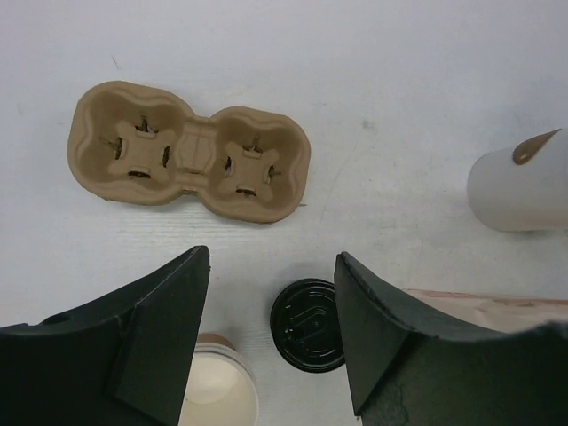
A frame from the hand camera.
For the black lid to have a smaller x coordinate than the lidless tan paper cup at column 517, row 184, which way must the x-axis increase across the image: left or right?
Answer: Right
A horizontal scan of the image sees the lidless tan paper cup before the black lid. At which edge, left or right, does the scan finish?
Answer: Left
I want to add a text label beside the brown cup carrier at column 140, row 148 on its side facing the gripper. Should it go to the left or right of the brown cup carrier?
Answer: Right
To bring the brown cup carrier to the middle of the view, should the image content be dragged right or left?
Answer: Right
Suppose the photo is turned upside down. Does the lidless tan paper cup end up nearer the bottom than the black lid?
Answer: Yes
